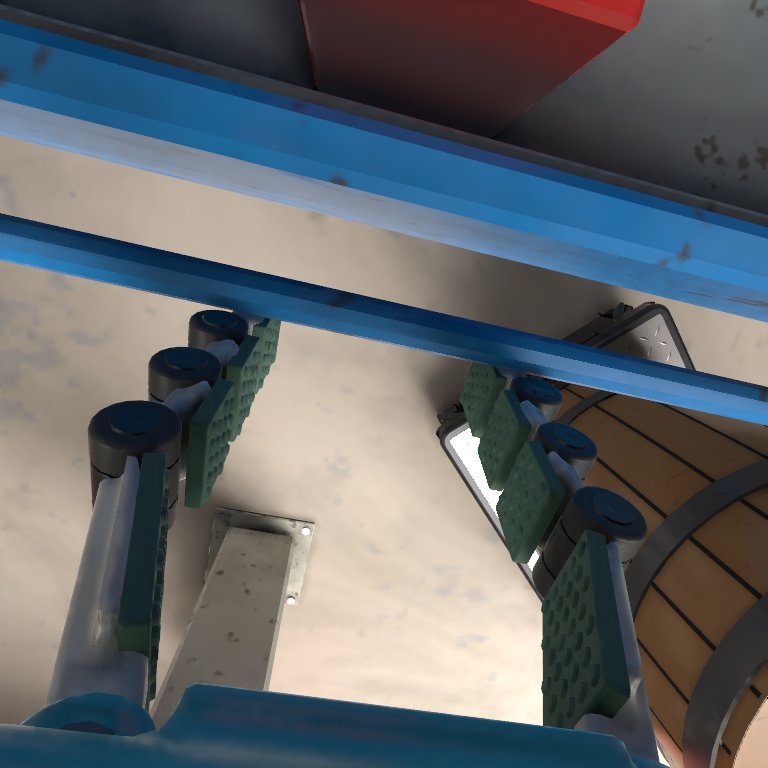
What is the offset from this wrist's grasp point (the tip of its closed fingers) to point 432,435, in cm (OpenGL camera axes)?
(10.9, -11.5, -94.0)

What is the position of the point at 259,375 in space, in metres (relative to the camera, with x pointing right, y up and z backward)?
(-0.036, 0.002, -0.142)

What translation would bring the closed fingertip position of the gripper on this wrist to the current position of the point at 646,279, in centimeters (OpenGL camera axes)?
(9.0, 3.2, -1.6)

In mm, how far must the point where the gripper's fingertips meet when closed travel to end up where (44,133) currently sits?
127

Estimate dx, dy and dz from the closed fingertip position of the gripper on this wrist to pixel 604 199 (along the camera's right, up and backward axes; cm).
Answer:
(5.0, 3.8, 4.1)

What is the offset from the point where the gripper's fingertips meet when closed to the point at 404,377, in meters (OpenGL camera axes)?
(0.046, 0.011, -0.901)

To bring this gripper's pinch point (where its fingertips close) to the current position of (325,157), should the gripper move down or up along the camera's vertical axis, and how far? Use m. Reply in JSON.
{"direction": "up", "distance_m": 0.044}

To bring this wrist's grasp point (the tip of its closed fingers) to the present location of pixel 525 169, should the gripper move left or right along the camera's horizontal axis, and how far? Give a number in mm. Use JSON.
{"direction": "right", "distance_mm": 33}

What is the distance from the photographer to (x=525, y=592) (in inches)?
47.85

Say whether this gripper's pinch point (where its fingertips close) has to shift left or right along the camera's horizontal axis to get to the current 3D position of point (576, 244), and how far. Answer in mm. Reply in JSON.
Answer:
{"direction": "right", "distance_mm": 46}

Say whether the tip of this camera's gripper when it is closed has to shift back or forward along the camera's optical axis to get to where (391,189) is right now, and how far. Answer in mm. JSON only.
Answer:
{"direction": "back", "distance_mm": 43}

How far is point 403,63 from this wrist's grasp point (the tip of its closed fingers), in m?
0.101

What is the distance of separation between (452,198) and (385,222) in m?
0.088

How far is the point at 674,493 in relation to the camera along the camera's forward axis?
52.4cm

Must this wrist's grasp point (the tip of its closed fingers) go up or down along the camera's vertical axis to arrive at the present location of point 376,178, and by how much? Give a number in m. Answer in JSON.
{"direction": "up", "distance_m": 0.041}

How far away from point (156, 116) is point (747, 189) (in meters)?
0.264

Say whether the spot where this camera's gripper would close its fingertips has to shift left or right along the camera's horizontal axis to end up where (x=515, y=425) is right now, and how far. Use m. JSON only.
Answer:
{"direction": "right", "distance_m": 0.035}

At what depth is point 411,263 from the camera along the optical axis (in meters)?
0.990

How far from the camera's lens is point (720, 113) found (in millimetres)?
229

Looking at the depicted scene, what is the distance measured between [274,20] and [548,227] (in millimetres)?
173
